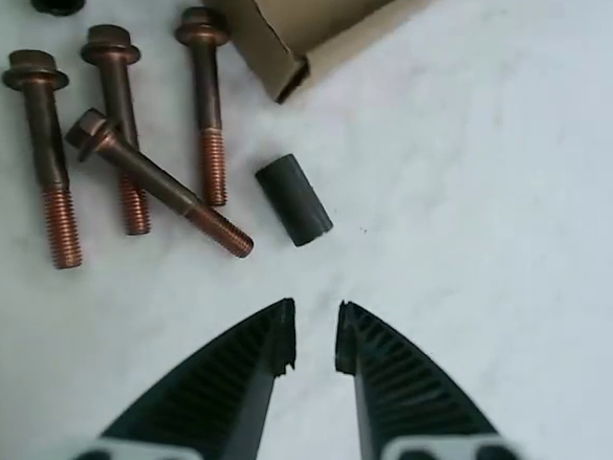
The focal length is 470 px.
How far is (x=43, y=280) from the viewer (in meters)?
0.169

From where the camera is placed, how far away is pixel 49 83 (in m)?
0.168

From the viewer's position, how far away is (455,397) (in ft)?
0.289

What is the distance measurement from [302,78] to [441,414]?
137 mm

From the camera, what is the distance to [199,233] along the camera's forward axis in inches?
7.37

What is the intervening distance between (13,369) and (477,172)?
0.212 metres

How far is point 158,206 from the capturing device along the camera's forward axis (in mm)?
183

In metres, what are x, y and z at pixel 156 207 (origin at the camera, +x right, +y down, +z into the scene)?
(-0.057, -0.008, 0.183)

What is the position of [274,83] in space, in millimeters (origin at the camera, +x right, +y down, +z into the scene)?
(-13, -58, 189)

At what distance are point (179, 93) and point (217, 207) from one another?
0.155 feet

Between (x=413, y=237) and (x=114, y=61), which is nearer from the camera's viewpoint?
(x=114, y=61)

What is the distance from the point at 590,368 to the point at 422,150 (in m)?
0.148

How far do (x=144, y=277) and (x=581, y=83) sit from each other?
0.251m

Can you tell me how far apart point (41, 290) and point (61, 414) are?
1.72 inches

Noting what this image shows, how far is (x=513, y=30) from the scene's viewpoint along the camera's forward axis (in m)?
0.250

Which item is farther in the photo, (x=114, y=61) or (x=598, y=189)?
(x=598, y=189)

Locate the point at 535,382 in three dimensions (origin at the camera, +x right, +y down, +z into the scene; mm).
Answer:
(115, 77, 234)

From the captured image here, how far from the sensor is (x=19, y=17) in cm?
17.5

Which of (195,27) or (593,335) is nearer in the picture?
(195,27)

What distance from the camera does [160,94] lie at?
18.7 cm

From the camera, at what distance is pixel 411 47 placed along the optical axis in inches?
8.98
